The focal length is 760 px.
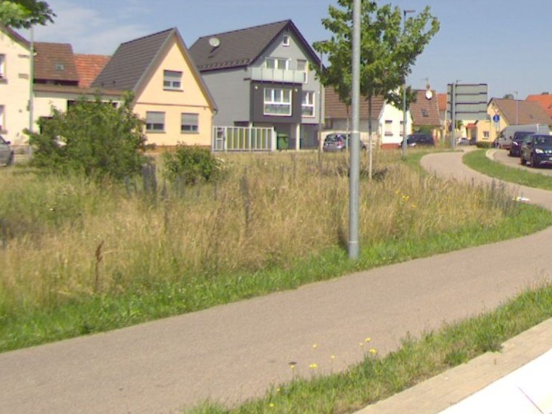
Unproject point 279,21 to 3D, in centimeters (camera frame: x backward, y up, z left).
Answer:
(-6546, 1547, -34)

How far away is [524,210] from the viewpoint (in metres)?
15.6

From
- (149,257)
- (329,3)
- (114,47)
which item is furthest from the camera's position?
(114,47)

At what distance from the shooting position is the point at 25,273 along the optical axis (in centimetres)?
764

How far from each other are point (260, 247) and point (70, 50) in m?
55.4

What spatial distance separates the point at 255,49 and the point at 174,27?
13738mm

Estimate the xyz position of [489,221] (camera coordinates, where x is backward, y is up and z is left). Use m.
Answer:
(-13.44, -0.27, -3.87)

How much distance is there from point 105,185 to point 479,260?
8.35 metres

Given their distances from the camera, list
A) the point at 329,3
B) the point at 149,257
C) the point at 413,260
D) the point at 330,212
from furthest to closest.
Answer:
the point at 329,3 > the point at 330,212 > the point at 413,260 > the point at 149,257

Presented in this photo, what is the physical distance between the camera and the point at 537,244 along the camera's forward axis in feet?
36.8

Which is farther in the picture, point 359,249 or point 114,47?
point 114,47

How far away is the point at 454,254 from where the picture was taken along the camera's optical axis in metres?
10.2

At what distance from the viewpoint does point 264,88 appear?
209 feet

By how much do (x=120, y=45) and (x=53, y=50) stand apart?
4.77 meters

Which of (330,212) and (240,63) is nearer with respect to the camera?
(330,212)

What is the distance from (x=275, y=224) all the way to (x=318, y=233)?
1.16 meters

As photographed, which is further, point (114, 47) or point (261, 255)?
point (114, 47)

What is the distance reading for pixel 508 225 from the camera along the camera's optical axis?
13.3m

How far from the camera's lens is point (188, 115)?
174ft

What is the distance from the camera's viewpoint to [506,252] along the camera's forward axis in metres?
10.4

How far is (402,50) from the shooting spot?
20.9 meters

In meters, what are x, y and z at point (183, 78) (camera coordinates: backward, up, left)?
(-52.53, 8.43, 6.08)

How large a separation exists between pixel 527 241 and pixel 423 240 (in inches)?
69.8
